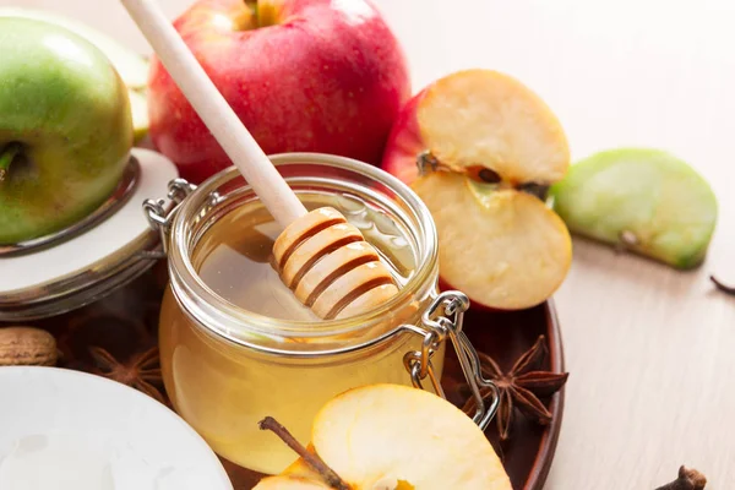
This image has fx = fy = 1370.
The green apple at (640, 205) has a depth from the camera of 19.6 in.
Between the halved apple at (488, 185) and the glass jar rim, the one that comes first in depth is the glass jar rim.
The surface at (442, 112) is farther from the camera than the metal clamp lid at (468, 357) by 2.6 in.
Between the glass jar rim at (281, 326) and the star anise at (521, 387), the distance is 3.6 in.
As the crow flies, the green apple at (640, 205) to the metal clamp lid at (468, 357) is 5.0 in.
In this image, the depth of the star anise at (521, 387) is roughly 16.7 in.
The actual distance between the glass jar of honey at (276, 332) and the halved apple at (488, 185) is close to 5.0 in.
